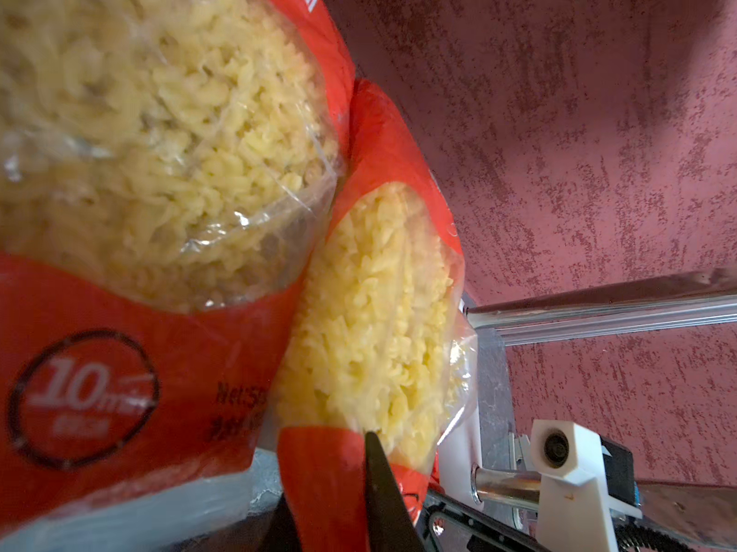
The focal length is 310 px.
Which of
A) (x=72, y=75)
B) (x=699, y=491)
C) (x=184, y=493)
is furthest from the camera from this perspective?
(x=699, y=491)

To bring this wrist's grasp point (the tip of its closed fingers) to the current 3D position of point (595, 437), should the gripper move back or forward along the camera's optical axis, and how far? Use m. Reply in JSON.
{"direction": "forward", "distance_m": 0.109}

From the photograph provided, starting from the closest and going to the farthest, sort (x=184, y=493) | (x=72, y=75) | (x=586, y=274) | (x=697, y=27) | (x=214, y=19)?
(x=72, y=75) → (x=214, y=19) → (x=184, y=493) → (x=697, y=27) → (x=586, y=274)

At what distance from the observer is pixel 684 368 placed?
26.98 inches

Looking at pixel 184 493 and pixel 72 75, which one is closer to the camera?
pixel 72 75

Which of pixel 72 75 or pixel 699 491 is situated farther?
pixel 699 491

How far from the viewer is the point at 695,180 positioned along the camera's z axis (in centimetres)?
42.6

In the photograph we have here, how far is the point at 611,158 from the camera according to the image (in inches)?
15.96

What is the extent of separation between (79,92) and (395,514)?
104mm

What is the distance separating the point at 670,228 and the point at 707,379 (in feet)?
1.18

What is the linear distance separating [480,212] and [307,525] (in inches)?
19.39

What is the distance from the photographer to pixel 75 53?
0.06 meters

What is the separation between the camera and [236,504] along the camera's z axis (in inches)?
6.73

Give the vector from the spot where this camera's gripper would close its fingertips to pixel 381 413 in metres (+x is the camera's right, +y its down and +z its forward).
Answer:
(0.014, -0.008, 0.011)

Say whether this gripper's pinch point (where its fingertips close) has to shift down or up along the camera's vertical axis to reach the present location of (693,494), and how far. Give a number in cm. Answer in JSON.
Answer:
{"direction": "down", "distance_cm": 8.9}

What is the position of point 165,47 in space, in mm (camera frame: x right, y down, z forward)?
(-51, -53, 72)

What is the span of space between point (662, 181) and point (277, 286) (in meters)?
0.53

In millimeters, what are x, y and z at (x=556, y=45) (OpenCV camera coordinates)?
(173, -201, 306)

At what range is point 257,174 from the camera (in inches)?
3.74

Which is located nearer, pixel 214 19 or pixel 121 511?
pixel 214 19

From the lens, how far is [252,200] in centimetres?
9.3

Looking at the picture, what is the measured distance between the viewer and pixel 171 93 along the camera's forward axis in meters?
0.07

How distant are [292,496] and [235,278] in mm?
54

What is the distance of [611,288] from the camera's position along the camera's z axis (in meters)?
0.32

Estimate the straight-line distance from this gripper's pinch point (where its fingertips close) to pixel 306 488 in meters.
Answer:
0.02

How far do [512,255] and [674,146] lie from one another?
24.0cm

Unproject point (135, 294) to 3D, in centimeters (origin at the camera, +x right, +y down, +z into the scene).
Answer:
(-5.1, 0.4, 6.3)
